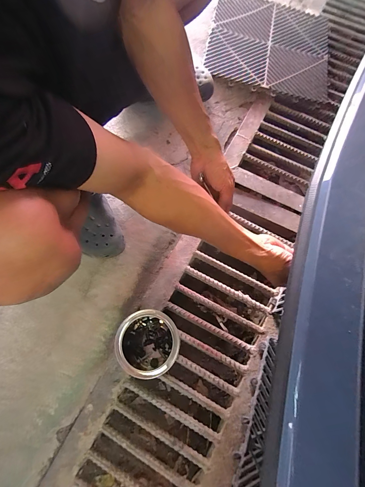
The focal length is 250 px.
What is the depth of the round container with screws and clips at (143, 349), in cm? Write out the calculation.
Opposite edges: (147, 309), (147, 380)
True size ~ 13.7 cm
Size in the image = 380 - 309 = 71 px
Distance = focal length * true size / size in the image = 250 * 13.7 / 71 = 48.2 cm
